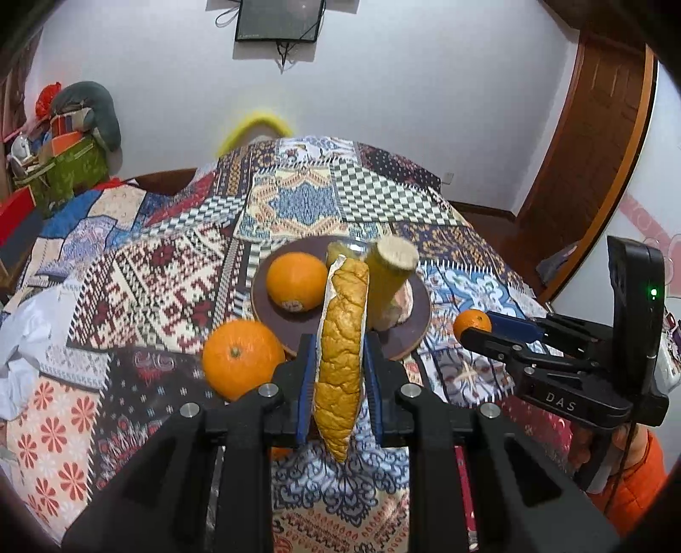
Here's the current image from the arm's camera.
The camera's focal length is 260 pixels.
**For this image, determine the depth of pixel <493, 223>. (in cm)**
Depth: 187.7 cm.

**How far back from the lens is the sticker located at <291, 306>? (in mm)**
That's 241 mm.

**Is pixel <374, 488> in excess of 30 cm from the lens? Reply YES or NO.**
NO

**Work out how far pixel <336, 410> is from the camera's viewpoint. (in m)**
I'd say 0.099 m.

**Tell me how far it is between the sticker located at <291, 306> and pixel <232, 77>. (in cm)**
Around 135.3 cm, point to point.

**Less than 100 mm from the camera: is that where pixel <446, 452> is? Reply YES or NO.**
YES

